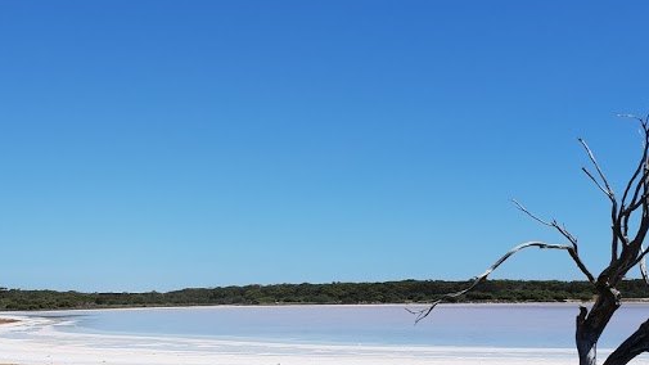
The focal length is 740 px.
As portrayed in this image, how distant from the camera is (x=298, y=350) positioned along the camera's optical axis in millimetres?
39412

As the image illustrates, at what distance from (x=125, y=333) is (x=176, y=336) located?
5.18 metres

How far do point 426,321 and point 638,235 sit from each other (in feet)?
200

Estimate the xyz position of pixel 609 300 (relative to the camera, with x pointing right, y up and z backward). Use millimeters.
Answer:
(3723, -1584, -10097)

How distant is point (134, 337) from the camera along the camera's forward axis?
165ft

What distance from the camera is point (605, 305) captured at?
10101 mm

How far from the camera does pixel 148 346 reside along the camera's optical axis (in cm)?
4211

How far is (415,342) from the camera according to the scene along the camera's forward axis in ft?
144

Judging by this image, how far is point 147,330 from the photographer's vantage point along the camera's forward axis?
58418 millimetres

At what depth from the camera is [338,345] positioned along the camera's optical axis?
42.9m

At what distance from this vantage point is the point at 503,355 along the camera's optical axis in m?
35.1

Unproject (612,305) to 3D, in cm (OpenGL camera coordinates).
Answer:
(375, -165, -1009)

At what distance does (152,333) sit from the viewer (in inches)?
2162

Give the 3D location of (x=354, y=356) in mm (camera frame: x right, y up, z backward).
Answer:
(1379, -8436, -35199)
